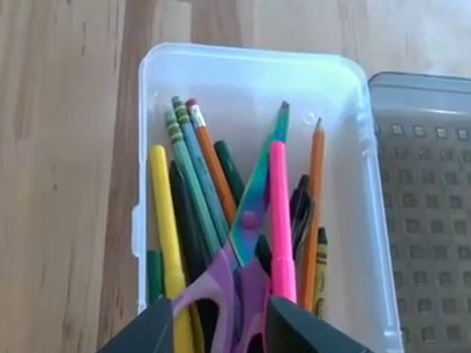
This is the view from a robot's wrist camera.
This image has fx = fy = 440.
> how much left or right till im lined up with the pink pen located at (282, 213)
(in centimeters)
right 4.6
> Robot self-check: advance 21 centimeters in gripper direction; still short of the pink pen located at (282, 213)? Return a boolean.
false
